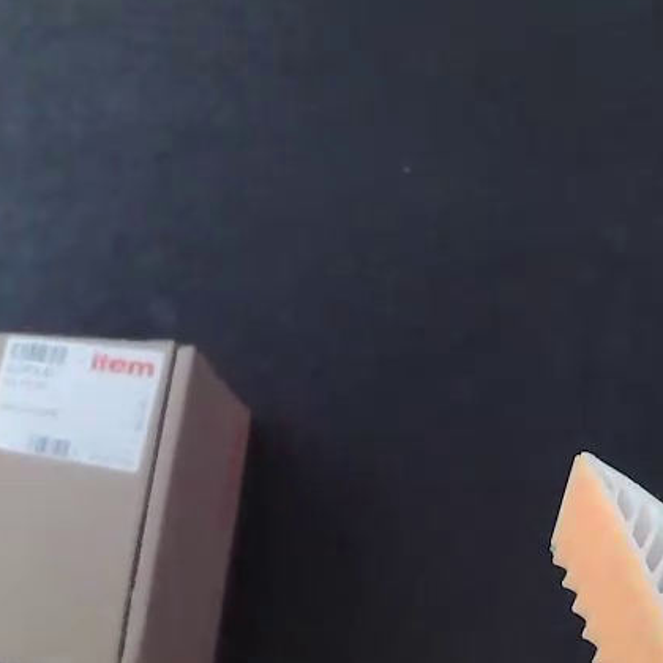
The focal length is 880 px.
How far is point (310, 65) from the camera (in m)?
0.466
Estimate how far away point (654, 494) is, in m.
0.331
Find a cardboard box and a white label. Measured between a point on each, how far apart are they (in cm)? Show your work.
Cardboard box: at (81, 461), depth ≈ 30.7 cm
White label: at (70, 400), depth ≈ 31.8 cm
Difference across the image ≈ 2.2 cm
Depth difference = 31.8 − 30.7 = 1.1 cm
Straight-line distance = √(difference across the image² + depth difference²) = √(2.2² + 1.1²) = 2.5 cm
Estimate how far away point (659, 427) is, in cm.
34.1
